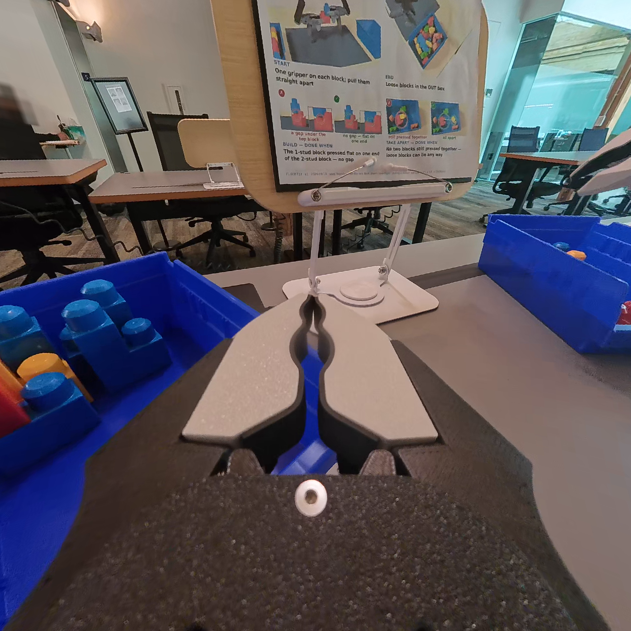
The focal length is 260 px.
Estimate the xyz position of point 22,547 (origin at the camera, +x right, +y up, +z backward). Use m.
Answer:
(-0.191, -0.151, -0.173)

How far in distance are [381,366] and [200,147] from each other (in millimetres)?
1675

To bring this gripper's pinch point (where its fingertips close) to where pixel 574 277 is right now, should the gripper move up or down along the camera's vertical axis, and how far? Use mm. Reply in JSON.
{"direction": "up", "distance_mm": 38}

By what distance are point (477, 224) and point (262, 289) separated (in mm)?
3683

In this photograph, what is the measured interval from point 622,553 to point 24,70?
4969mm

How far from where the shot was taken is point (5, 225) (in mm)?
1480

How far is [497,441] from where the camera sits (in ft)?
0.208

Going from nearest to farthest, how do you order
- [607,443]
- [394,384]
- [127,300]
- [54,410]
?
1. [394,384]
2. [54,410]
3. [607,443]
4. [127,300]

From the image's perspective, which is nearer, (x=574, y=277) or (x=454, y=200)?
(x=574, y=277)

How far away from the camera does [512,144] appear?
2.976 metres

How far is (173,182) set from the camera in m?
1.517

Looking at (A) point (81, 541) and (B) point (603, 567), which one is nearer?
(A) point (81, 541)

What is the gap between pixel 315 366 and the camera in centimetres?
18.5

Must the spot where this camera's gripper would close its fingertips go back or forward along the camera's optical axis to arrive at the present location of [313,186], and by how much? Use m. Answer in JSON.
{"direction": "forward", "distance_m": 0.163}

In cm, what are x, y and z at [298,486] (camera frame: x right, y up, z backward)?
(-0.3, -3.3, -5.1)

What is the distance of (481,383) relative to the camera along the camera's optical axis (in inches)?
11.63

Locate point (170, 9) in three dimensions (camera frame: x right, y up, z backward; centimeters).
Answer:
(-254.3, 537.3, -465.1)

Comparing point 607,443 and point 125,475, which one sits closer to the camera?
point 125,475

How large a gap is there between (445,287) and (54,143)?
162.68 inches

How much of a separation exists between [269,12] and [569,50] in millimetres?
7131

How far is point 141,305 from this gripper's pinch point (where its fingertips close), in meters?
0.277

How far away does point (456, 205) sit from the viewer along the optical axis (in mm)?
4100

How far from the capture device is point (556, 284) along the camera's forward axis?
36.0cm

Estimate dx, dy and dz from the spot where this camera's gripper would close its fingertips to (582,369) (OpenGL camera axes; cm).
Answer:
(32.0, -7.4, -17.3)

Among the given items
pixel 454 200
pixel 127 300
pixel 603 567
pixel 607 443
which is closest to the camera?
pixel 603 567

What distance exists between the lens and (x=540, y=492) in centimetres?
20.6

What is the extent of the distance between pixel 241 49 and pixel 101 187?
1570 millimetres
